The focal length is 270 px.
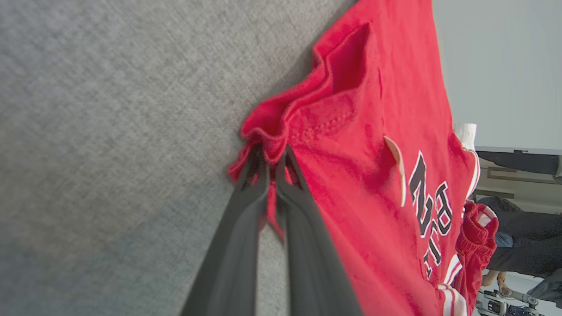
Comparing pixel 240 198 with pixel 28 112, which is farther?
pixel 240 198

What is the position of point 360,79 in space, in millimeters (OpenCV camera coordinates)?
(36, -35, 120)

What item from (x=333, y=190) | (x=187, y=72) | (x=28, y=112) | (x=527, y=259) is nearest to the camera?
(x=28, y=112)

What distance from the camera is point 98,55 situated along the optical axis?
58mm

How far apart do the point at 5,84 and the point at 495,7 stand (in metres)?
0.763

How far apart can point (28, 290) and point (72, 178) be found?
0.034m

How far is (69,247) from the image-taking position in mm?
67

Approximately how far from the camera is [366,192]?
0.158 metres

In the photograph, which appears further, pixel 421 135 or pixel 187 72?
pixel 421 135

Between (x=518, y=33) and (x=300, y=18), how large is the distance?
27.93 inches

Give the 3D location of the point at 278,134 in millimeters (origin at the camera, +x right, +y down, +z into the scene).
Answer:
(-1, -9, 95)

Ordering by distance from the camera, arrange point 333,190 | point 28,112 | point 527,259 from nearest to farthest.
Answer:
1. point 28,112
2. point 333,190
3. point 527,259

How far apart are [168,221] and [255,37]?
6.6 centimetres

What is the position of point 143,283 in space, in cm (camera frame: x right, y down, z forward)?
(-4.4, 4.1, 8.4)

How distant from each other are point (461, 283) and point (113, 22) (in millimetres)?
520

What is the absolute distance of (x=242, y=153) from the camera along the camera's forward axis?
0.302ft

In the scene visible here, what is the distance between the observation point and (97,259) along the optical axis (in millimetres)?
73

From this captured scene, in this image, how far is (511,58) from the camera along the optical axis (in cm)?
60.2

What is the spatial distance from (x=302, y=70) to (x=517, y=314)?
3.213 metres

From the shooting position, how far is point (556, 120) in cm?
66.4

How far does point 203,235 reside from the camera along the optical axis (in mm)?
92

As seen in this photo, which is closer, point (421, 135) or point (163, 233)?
point (163, 233)

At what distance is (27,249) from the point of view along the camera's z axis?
0.202ft
